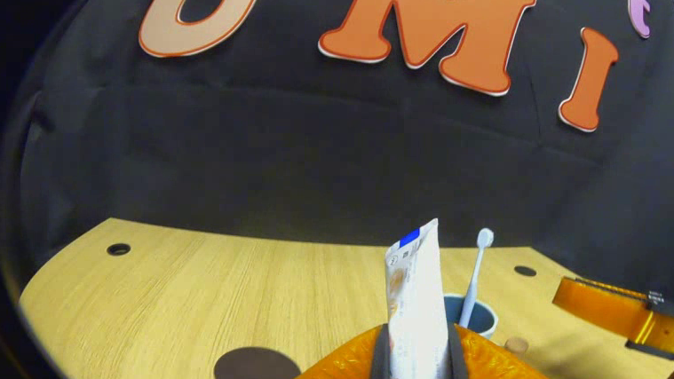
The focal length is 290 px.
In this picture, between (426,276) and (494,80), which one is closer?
(426,276)

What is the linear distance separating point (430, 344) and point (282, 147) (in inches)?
16.89

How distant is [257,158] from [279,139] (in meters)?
0.05

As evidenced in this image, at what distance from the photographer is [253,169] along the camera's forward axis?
49.0 cm

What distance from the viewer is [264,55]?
1.368ft

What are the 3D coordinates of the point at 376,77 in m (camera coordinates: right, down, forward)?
(0.055, -0.210, 0.435)

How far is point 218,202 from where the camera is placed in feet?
1.68

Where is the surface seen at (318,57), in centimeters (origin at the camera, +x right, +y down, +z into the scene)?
(-4.5, -24.2, 42.2)

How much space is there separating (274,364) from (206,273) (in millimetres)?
249

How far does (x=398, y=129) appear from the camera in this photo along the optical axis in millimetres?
469

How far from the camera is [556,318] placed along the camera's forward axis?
0.36 metres

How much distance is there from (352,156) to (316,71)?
177 mm

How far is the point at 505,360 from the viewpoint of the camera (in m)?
0.08

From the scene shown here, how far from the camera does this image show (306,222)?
1.762 ft

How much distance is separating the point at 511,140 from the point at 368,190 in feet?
0.99

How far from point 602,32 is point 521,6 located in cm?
28.0

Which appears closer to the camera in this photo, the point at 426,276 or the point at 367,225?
the point at 426,276

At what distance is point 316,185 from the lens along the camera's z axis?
1.659 ft

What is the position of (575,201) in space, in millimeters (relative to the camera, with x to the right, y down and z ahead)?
(597, 29, 534)

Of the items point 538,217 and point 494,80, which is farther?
point 538,217

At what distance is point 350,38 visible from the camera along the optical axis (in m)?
0.41
